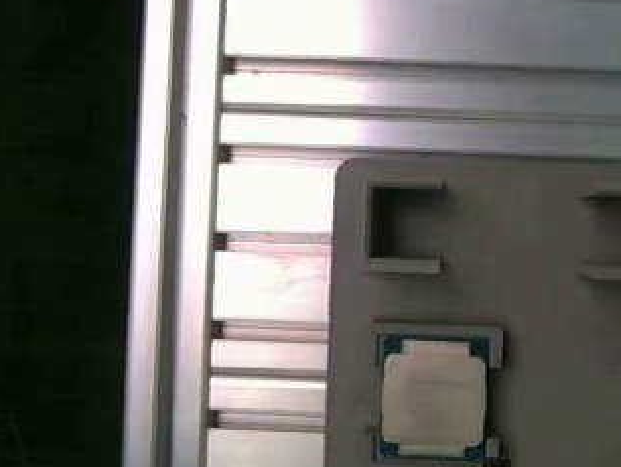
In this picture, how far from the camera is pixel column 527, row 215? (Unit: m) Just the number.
0.336

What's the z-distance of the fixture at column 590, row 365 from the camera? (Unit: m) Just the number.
0.333

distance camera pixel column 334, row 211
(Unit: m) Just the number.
0.351

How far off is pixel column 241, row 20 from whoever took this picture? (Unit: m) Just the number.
0.361

